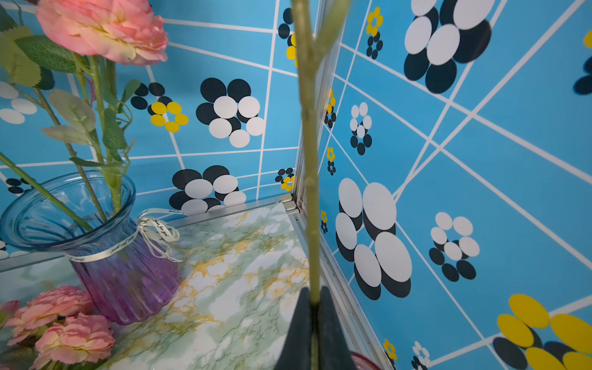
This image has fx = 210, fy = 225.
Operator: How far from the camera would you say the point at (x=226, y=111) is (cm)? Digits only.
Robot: 39.8
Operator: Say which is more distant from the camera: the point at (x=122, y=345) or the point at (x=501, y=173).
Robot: point at (x=122, y=345)
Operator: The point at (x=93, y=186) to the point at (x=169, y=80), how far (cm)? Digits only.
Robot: 17.9
